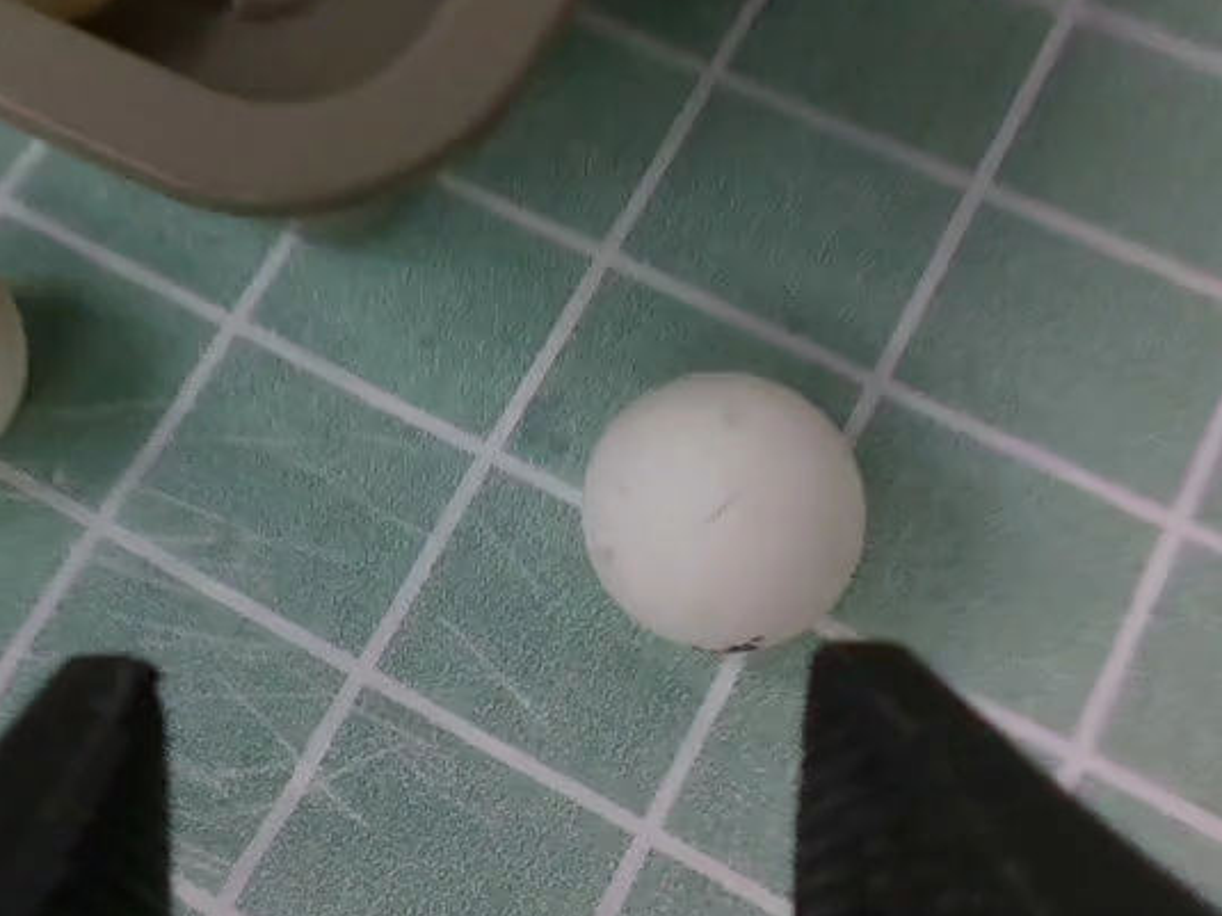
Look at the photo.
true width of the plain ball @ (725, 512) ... 4 cm
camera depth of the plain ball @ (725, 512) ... 26 cm
